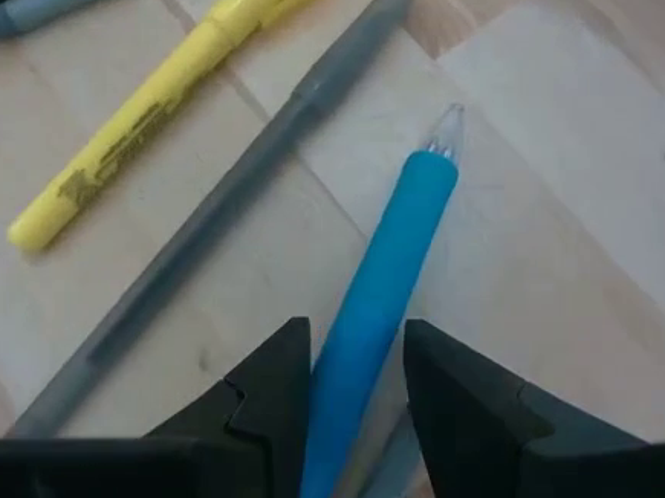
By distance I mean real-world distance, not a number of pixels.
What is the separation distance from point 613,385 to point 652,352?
12 millimetres

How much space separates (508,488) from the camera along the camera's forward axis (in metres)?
0.06

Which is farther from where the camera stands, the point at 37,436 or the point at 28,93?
the point at 28,93

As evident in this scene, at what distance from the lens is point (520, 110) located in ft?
0.42

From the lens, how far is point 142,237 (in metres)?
0.12

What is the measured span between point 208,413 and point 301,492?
4.7 cm

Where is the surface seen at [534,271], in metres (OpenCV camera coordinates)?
(0.048, 0.005, 0.120)

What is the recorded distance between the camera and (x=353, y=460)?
0.366 feet

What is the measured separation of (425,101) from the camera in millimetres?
130

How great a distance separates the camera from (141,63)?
13.5 cm

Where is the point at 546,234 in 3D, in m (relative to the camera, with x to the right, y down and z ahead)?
(0.051, -0.003, 0.122)

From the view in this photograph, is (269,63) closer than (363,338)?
No

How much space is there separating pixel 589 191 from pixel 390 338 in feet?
0.20

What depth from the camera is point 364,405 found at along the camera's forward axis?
105 mm

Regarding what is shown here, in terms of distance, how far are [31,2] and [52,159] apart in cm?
4.5

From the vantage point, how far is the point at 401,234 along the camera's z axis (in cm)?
11.1

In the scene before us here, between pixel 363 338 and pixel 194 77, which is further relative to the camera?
pixel 194 77

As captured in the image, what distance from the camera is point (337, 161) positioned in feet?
0.42

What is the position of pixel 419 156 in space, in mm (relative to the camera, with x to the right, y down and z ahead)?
(20, -22, 117)

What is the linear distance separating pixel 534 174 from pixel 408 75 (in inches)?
1.61

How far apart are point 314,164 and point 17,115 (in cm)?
8.4
